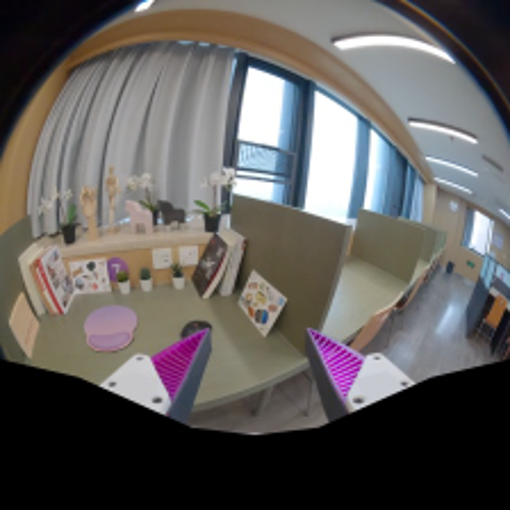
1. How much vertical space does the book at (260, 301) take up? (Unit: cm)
Around 12.4 centimeters.
